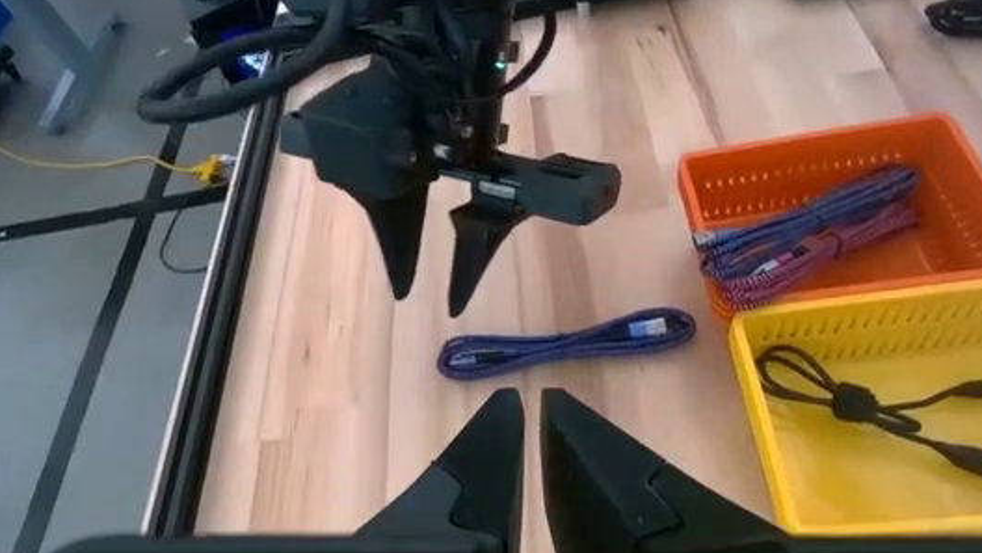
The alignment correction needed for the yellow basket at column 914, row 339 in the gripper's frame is 9 inches to the right and 3 inches down.
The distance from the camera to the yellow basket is 13 inches.
